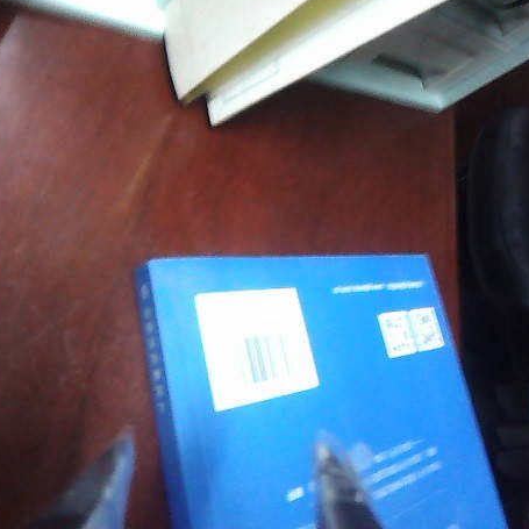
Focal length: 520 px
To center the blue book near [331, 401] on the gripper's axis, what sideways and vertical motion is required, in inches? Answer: 1.3in right, then 2.5in down
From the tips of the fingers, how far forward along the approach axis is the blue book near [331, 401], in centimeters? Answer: approx. 8.5cm
